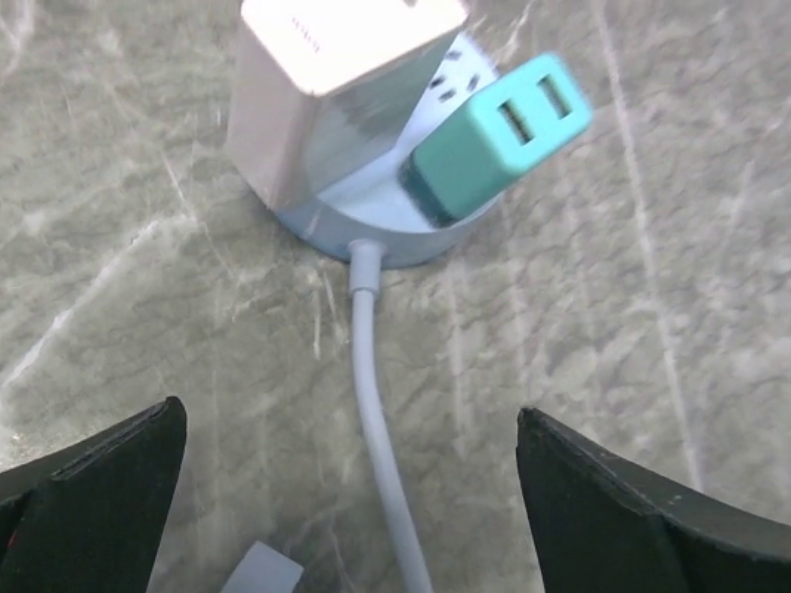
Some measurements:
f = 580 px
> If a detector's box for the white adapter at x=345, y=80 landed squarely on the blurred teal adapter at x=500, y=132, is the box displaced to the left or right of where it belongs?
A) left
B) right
B) right
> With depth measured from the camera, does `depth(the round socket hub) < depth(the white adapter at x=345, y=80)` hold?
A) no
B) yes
A) no
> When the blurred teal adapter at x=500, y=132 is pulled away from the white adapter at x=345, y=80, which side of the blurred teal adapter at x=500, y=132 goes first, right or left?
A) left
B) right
B) right
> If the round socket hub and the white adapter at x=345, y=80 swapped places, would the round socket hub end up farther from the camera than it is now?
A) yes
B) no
B) no
